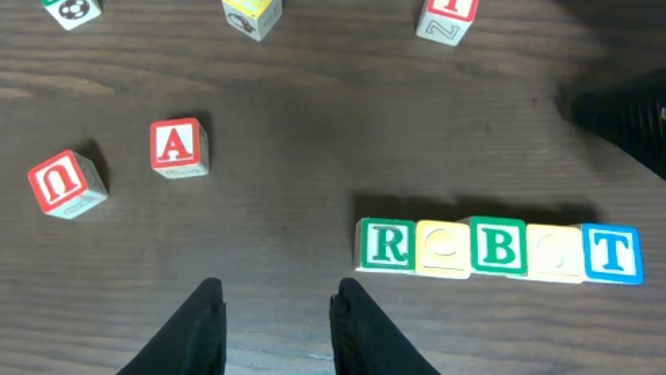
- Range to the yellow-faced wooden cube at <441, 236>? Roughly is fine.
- The yellow-faced wooden cube at <441, 236> sits about 25 cm away.
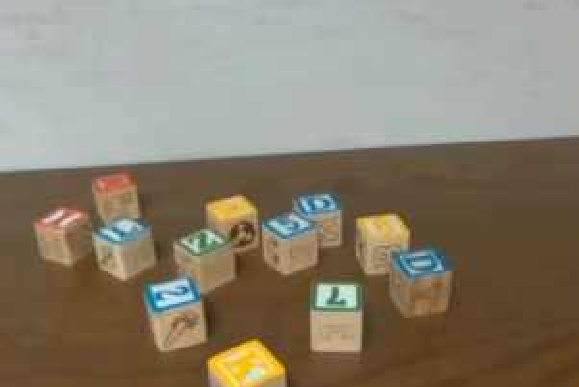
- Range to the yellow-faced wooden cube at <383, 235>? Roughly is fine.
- The yellow-faced wooden cube at <383, 235> sits about 43 cm away.
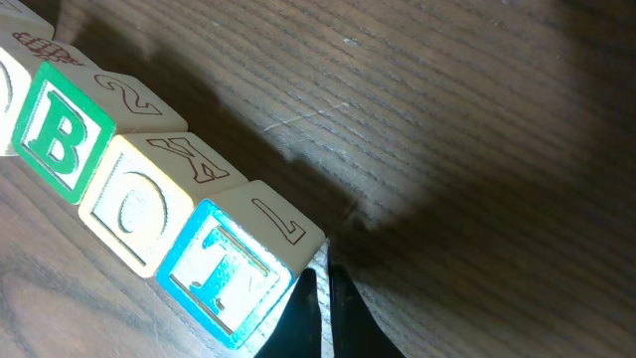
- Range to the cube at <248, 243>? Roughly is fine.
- The cube at <248, 243> sits about 8 cm away.
